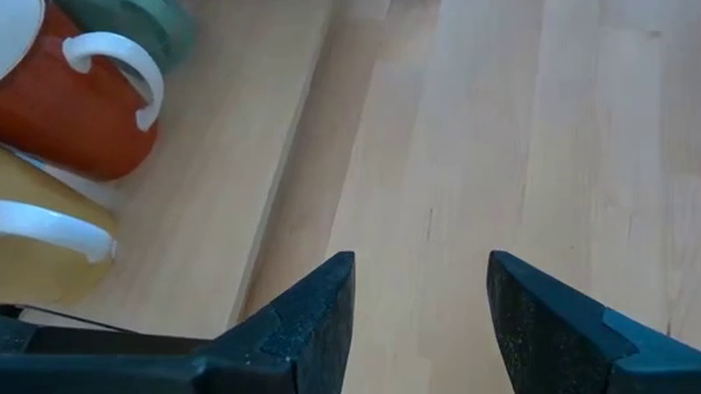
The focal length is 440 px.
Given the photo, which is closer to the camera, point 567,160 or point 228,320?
point 228,320

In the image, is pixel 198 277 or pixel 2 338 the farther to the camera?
pixel 198 277

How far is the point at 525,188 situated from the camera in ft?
1.046

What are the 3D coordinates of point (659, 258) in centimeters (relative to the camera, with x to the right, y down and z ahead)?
(21.1, 4.2, 28.2)

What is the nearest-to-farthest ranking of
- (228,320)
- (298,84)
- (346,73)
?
1. (228,320)
2. (298,84)
3. (346,73)

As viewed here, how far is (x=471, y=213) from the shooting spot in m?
0.321

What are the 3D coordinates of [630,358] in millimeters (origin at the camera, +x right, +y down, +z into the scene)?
(37, 22, 56)

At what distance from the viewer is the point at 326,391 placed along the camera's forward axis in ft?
0.253

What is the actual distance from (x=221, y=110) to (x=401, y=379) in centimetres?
24.0

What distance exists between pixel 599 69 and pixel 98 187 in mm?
407

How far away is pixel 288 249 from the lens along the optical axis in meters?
0.341

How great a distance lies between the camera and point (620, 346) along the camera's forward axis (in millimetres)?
59

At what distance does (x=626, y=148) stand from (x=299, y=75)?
0.843 feet

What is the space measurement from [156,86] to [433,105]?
20.8 centimetres

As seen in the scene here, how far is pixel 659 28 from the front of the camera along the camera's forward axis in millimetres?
341

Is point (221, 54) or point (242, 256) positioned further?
point (221, 54)

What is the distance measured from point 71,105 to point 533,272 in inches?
11.13

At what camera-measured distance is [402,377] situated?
0.959ft

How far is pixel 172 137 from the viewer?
0.347 meters

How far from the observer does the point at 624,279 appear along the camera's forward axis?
283mm

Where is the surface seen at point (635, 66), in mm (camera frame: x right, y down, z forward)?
(231, -106, 334)

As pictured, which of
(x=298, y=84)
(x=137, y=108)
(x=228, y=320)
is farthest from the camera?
(x=298, y=84)

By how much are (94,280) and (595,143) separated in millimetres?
375
